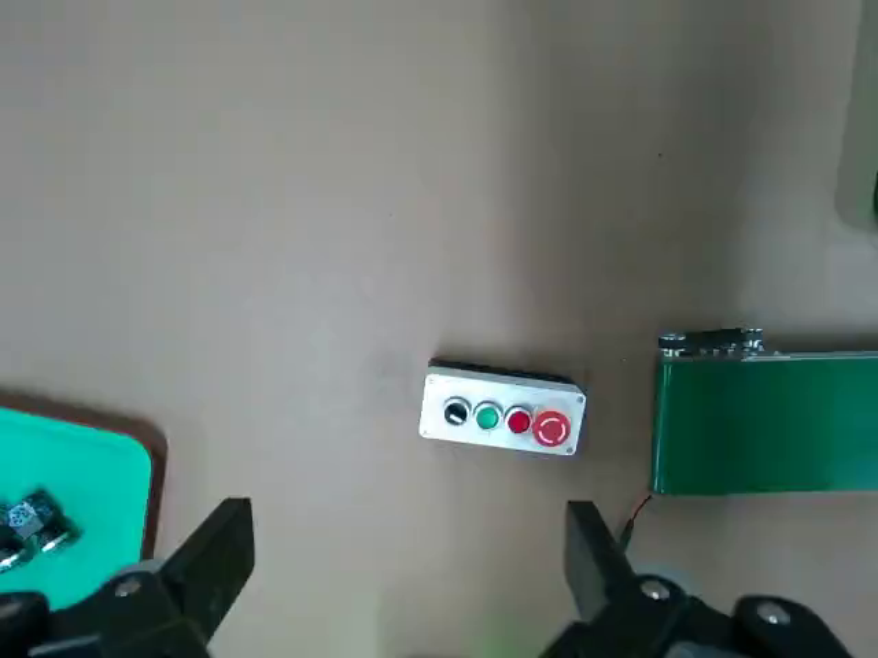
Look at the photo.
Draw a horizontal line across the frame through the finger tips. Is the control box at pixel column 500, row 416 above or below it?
Above.

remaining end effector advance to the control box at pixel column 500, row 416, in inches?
15.5 in.

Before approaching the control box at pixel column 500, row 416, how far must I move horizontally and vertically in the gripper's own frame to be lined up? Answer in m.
0.063 m right, then 0.082 m down.

